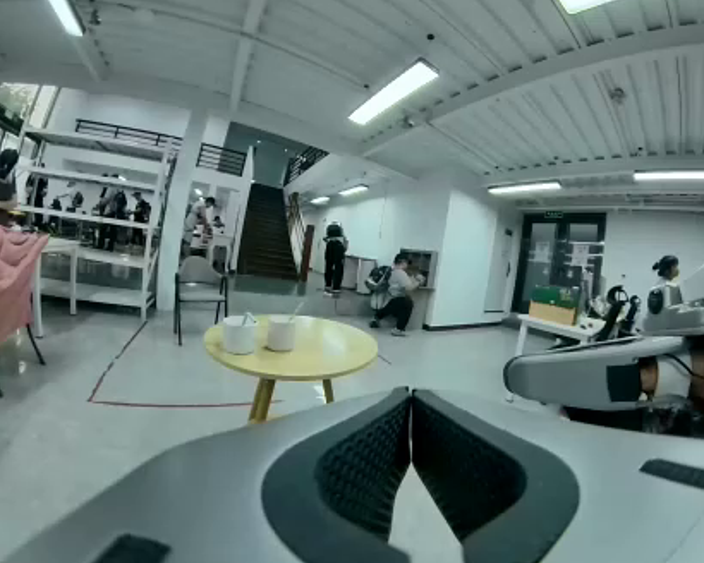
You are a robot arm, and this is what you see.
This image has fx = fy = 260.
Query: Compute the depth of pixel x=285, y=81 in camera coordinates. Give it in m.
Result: 2.641 meters
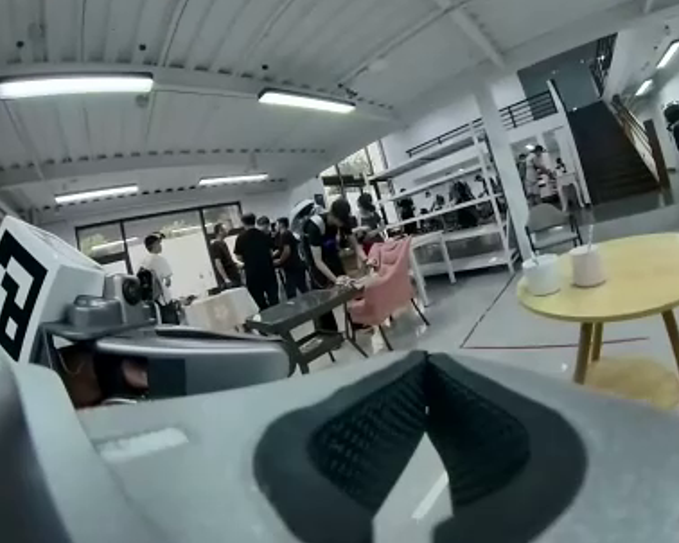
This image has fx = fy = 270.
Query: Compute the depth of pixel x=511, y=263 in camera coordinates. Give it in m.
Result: 2.945 meters
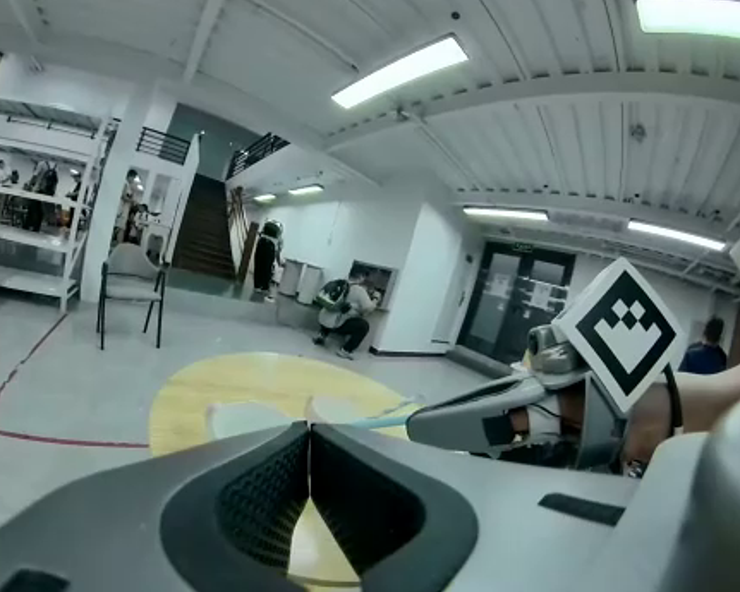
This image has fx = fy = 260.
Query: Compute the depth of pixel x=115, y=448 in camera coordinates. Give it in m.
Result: 0.682 meters
